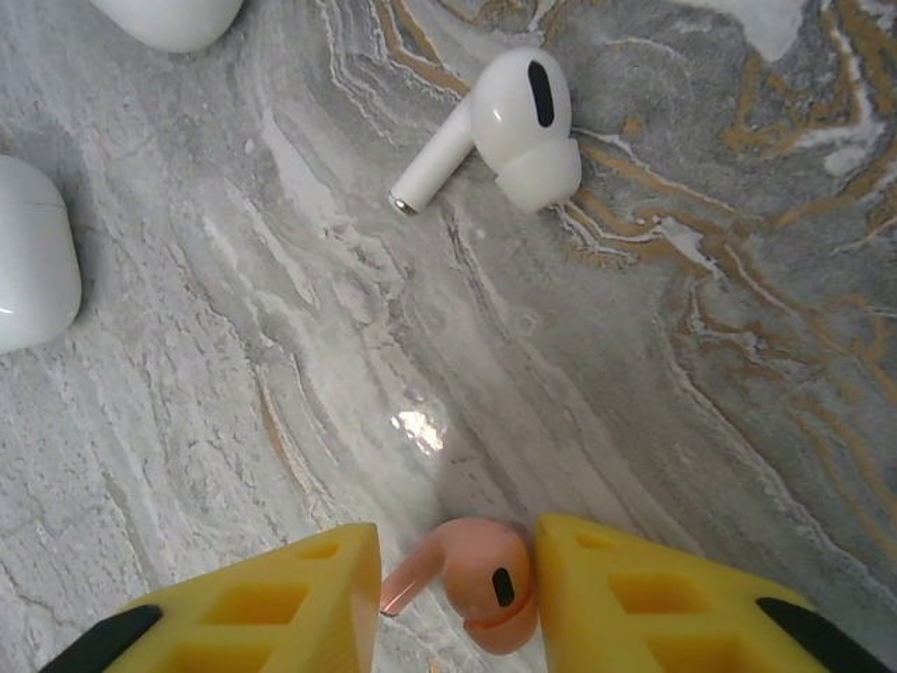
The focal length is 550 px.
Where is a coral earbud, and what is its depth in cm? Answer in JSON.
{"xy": [484, 582], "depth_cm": 8.6}
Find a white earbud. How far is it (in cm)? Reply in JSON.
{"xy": [491, 133], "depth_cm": 7.9}
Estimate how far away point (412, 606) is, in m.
0.107
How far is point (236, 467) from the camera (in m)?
0.121
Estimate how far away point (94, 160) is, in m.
0.129
